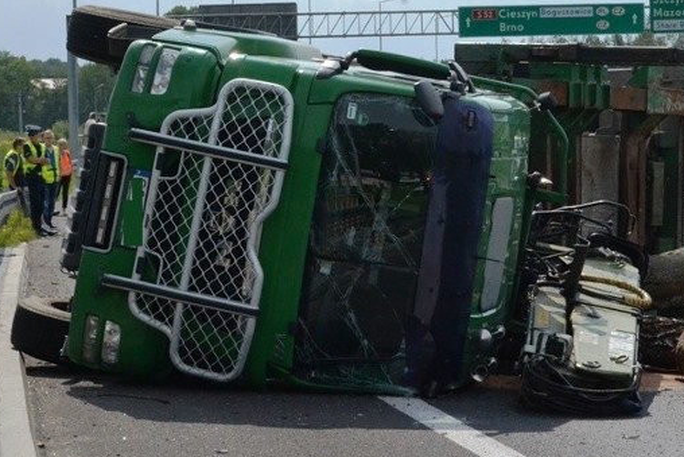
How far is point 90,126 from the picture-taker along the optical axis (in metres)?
10.9

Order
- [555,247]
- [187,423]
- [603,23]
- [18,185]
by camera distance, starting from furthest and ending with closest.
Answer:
1. [603,23]
2. [18,185]
3. [555,247]
4. [187,423]

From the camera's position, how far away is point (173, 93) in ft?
33.3

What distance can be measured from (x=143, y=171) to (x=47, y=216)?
50.7 feet

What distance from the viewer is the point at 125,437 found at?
8847 mm

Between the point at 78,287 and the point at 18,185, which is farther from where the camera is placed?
the point at 18,185

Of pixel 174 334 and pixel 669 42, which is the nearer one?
pixel 174 334

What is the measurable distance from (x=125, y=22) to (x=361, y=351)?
4.11 metres

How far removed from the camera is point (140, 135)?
1012 centimetres

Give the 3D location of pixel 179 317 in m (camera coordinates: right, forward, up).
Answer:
(-0.95, 10.08, -0.52)

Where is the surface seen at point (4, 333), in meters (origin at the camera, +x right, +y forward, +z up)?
(-2.54, 13.02, -0.79)

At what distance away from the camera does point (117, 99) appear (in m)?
10.3

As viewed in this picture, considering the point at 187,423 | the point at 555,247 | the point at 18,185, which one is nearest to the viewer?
the point at 187,423

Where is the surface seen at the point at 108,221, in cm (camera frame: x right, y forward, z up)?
(-139, 1025, 4)

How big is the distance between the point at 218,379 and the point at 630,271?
3629 millimetres

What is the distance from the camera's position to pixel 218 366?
10.2m

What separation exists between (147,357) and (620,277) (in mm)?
3679

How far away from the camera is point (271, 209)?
996 cm

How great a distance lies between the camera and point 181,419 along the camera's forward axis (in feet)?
30.8

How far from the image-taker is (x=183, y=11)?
7666 cm

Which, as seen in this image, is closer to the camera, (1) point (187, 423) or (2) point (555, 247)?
(1) point (187, 423)

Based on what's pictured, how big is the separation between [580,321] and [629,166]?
7.50 meters

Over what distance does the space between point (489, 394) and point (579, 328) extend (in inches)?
28.2
